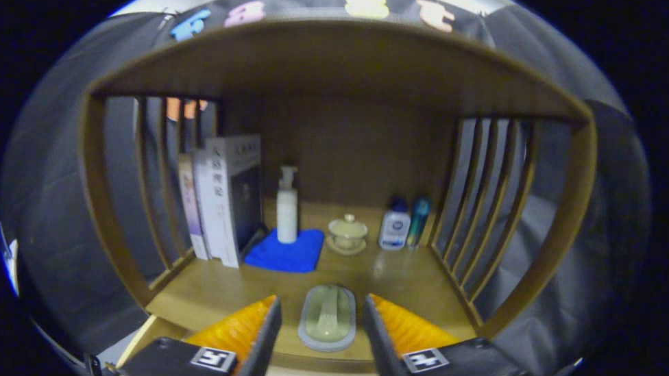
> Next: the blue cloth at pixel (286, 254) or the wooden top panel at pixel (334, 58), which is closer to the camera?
Pretty sure it's the wooden top panel.
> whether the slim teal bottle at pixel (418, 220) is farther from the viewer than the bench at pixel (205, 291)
Yes.
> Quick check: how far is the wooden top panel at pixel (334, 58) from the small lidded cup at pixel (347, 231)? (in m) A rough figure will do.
Close to 0.36 m.
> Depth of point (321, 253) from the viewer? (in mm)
Point (321, 253) sits about 447 mm away.
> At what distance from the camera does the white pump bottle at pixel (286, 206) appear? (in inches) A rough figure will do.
18 in, roughly.
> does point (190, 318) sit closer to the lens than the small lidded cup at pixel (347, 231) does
Yes.
